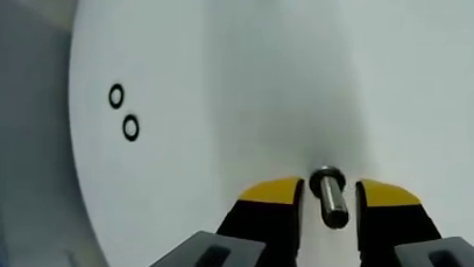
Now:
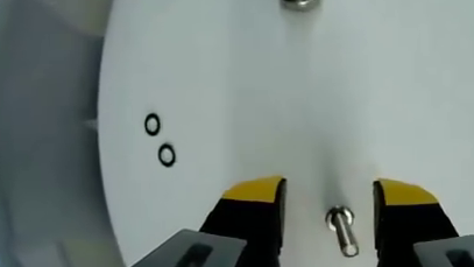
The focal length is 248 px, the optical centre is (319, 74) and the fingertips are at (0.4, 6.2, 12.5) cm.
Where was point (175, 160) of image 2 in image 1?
[139, 132]
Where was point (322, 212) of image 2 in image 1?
[306, 179]
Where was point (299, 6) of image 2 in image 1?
out of view
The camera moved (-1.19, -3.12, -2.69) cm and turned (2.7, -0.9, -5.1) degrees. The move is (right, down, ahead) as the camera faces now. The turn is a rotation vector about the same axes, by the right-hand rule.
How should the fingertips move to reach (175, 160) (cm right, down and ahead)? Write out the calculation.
Match in image 1: (139, 132)
Lens distortion: too large to triangulate
Depth ~ 15.9 cm
Right of the camera ~ -11.0 cm
Down from the camera ~ 6.6 cm
From the fingertips = (right, down, depth) - fingertips = (-11.0, 6.6, 15.9) - (0.4, 6.2, 12.5) = (-11.4, 0.4, 3.4) cm
Would the fingertips close on that exact spot? no
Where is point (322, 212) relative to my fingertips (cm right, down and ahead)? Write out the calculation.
Match in image 1: (306, 179)
Lens distortion: noticeable, but triangulation still works here
With the camera's turn undone = (306, 179) rotated by (-2.7, 0.9, 5.1) degrees = (300, 191)
Disparity in x = 300 - 322 = -22 px
Pixels from centre = 300 - 319 = -19 px
Depth = (focal length * move right - pixels from centre * move ahead) / disparity = (248 * (-1.19) - (-19) * (-2.69)) / (-22) = (-295.12 - 51.11) / (-22) = -346.23 / (-22) = 15.7 cm
Right of the camera ~ 0.2 cm
Down from the camera ~ 9.9 cm
From the fingertips = (right, down, depth) - fingertips = (0.2, 9.9, 15.7) - (0.4, 6.2, 12.5) = (-0.2, 3.7, 3.2) cm
Would the fingertips close on that exact spot? no
